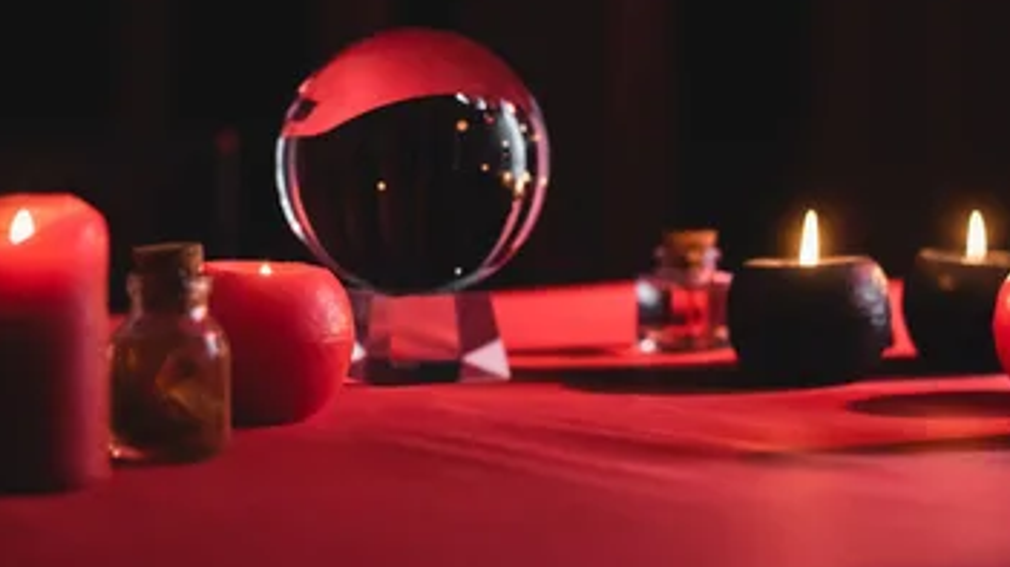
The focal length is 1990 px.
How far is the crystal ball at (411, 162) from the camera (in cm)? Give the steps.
Edges: (275, 162), (549, 162)
Actual size ≈ 15.0 cm
Apparent size = 549 - 275 = 274 px
Distance from the camera = focal length · actual size / apparent size = 1990 · 15.0 / 274 = 108.9 cm
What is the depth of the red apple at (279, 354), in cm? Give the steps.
Edges: (279, 261), (279, 425)
Actual size ≈ 7.8 cm
Apparent size = 425 - 261 = 164 px
Distance from the camera = focal length · actual size / apparent size = 1990 · 7.8 / 164 = 94.6 cm
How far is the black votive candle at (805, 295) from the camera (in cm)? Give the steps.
Edges: (809, 209), (809, 386)
Actual size ≈ 9.5 cm
Apparent size = 386 - 209 = 177 px
Distance from the camera = focal length · actual size / apparent size = 1990 · 9.5 / 177 = 106.8 cm
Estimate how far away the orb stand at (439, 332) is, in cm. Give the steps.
Edges: (351, 355), (507, 356)
Actual size ≈ 8.6 cm
Apparent size = √((507 - 351)² + (356 - 355)²) = 156 px
Distance from the camera = focal length · actual size / apparent size = 1990 · 8.6 / 156 = 109.7 cm
